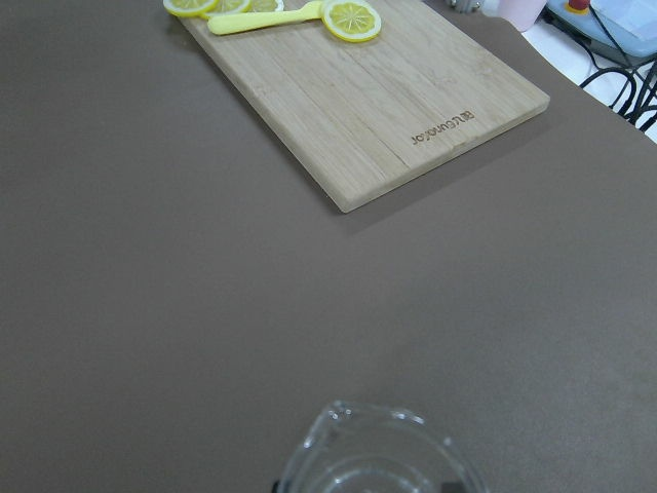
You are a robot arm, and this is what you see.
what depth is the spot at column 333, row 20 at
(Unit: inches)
Roughly 18.6 in
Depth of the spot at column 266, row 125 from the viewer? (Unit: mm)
Roughly 424 mm
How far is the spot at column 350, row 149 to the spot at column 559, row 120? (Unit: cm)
Roughly 21.5 cm
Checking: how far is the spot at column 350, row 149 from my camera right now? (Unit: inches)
Roughly 15.4 in
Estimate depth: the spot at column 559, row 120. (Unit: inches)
Roughly 17.8 in
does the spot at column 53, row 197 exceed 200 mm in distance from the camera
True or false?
True
